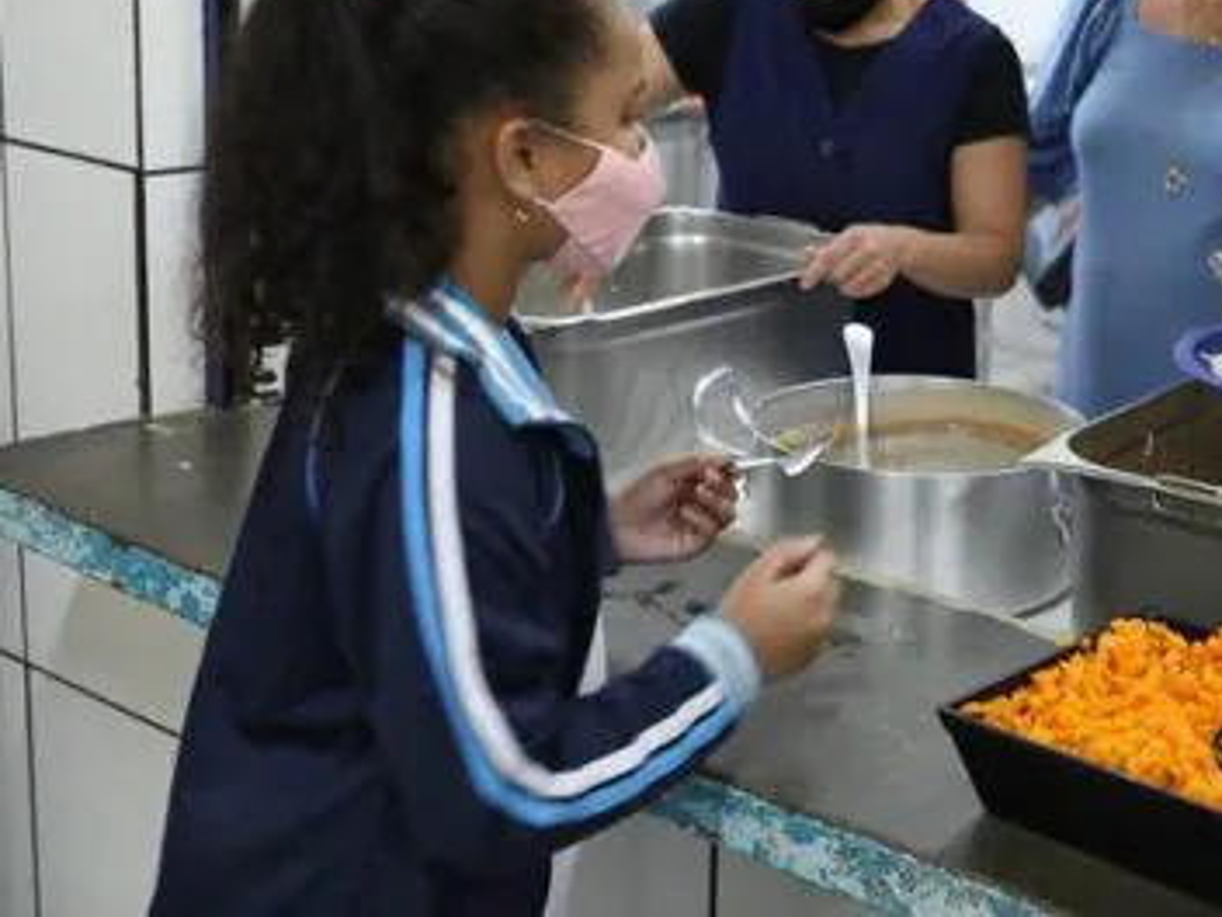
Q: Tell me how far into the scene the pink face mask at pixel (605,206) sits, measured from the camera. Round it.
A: 2.10 meters
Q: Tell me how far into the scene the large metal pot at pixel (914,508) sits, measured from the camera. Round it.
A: 2.47 meters
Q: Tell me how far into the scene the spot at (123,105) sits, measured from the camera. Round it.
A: 2.74 meters
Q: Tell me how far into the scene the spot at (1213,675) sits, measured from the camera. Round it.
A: 2.15 meters
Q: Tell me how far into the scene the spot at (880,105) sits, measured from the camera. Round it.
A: 3.25 meters
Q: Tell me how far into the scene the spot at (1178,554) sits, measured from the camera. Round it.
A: 2.28 meters
